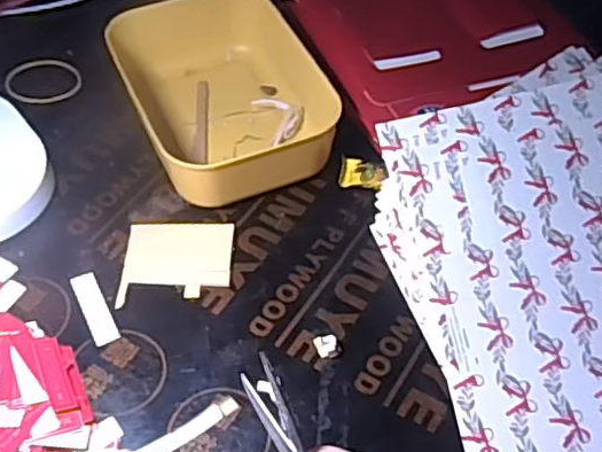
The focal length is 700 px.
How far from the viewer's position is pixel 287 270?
507mm

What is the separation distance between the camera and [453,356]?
42.7cm

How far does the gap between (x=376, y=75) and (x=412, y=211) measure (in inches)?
6.14

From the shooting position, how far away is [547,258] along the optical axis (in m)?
0.45

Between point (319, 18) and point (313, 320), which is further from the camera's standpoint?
point (319, 18)

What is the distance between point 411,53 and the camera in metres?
0.59

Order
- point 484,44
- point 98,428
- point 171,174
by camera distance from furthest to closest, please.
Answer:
1. point 484,44
2. point 171,174
3. point 98,428

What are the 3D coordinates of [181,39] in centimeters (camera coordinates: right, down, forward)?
(-10.2, -15.7, 62.5)

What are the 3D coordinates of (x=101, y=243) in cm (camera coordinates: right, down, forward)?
(-14.6, 1.4, 52.0)

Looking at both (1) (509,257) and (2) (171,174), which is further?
(2) (171,174)

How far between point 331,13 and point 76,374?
0.38m

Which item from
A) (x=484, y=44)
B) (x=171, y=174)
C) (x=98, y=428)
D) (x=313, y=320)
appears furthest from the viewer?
(x=484, y=44)

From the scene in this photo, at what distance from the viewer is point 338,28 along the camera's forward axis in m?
0.61

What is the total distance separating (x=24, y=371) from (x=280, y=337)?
0.16m

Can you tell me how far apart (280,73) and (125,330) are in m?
0.27

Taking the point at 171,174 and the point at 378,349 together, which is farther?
the point at 171,174

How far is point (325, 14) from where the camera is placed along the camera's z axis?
24.77 inches

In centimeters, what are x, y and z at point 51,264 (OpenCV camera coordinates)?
(-18.0, 2.9, 51.0)

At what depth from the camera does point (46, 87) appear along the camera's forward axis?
2.070 ft

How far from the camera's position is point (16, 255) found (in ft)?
1.69

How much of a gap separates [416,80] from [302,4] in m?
0.14

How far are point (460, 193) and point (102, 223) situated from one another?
264mm

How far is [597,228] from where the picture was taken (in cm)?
45.1
